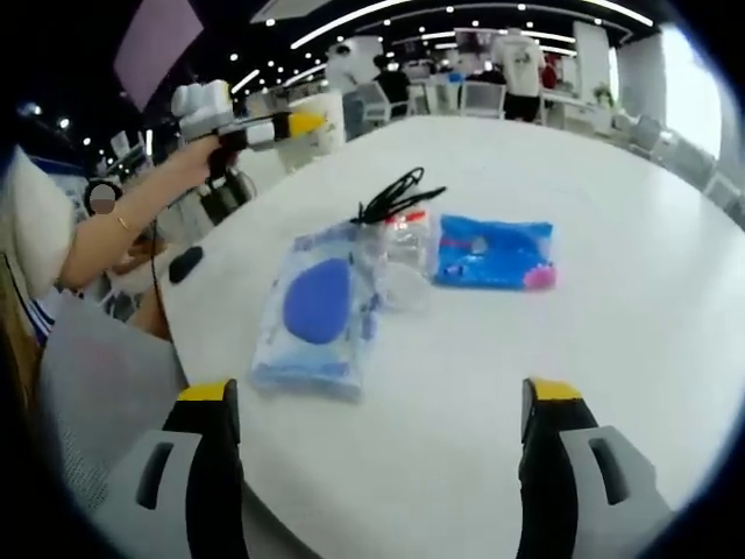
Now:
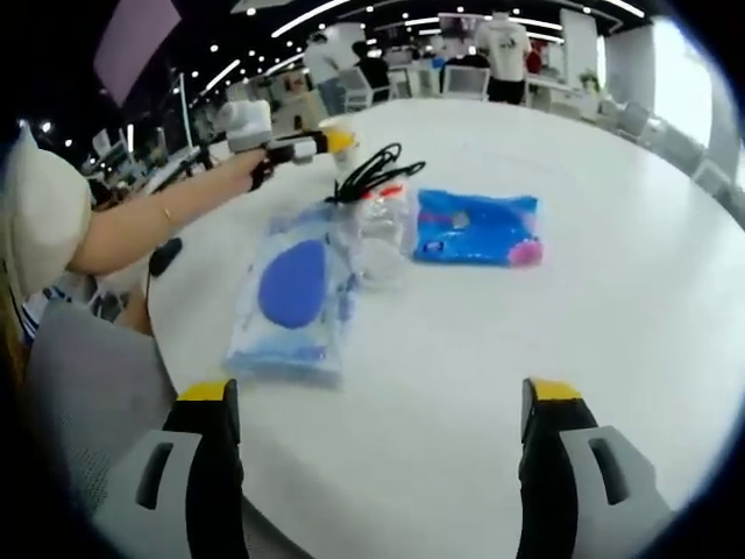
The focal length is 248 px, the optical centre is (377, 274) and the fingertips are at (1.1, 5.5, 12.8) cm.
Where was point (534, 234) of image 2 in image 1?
[549, 259]
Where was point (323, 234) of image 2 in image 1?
[346, 254]
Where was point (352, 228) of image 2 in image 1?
[376, 250]
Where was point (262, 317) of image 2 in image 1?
[286, 332]
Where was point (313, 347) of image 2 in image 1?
[337, 363]
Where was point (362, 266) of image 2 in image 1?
[386, 288]
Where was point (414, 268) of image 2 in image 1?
[436, 291]
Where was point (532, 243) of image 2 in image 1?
[546, 268]
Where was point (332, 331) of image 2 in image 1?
[355, 348]
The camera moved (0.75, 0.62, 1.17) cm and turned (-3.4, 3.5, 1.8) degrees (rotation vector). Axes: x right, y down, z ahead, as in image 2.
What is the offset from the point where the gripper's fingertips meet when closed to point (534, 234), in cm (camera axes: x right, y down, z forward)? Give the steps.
In image 1: (549, 259)
Lens distortion: too large to triangulate
Estimated depth ≈ 20.6 cm
Right of the camera ≈ 15.5 cm
Down from the camera ≈ -4.0 cm
Offset = (right, down, depth) − fingertips = (15.5, -4.0, 20.6) − (1.1, 5.5, 12.8) = (14.4, -9.5, 7.8) cm
Would closing now pinch that exact spot? no
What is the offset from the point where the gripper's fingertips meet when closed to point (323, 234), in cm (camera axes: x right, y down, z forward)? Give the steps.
In image 1: (346, 254)
Lens distortion: small
Corrected for the turn = (346, 254) rotated by (3.4, -3.5, -1.8) degrees = (329, 240)
Parallax in x = 329 − 323 = 6 px, too small to triangulate
Estimated depth ≈ 27.7 cm
Right of the camera ≈ -6.3 cm
Down from the camera ≈ -4.6 cm
Offset = (right, down, depth) − fingertips = (-6.3, -4.6, 27.7) − (1.1, 5.5, 12.8) = (-7.4, -10.1, 14.9) cm
Would closing now pinch that exact spot? no
